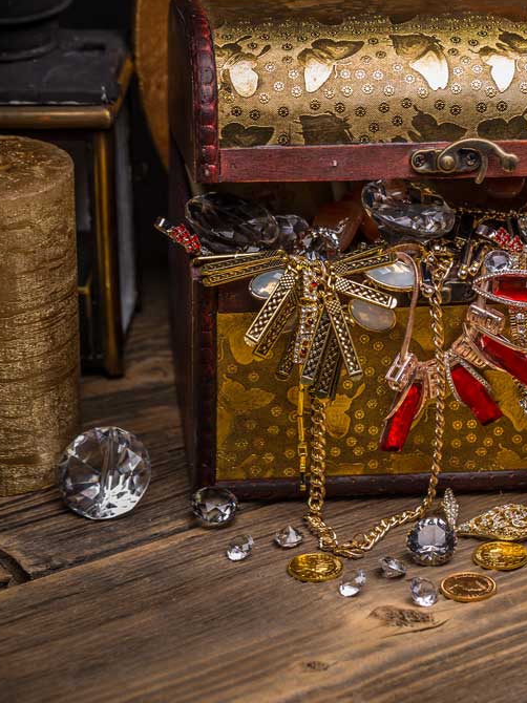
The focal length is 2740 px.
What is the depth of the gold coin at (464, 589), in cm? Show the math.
Edges: (439, 587), (497, 587)
True size ≈ 2.2 cm
Size in pixels = 497 - 439 = 58 px
Distance = focal length × true size / size in pixels = 2740 × 2.2 / 58 = 103.9 cm
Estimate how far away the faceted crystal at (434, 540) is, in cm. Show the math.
Edges: (431, 515), (431, 565)
True size ≈ 1.9 cm
Size in pixels = 565 - 515 = 50 px
Distance = focal length × true size / size in pixels = 2740 × 1.9 / 50 = 104.1 cm
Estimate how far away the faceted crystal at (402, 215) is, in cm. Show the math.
Edges: (363, 208), (455, 212)
True size ≈ 3.6 cm
Size in pixels = √((455 - 363)² + (212 - 208)²) = 92 px
Distance = focal length × true size / size in pixels = 2740 × 3.6 / 92 = 107.2 cm
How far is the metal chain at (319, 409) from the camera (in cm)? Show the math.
Edges: (403, 254), (390, 533)
True size ≈ 10.9 cm
Size in pixels = √((403 - 390)² + (533 - 254)²) = 279 px
Distance = focal length × true size / size in pixels = 2740 × 10.9 / 279 = 107.0 cm
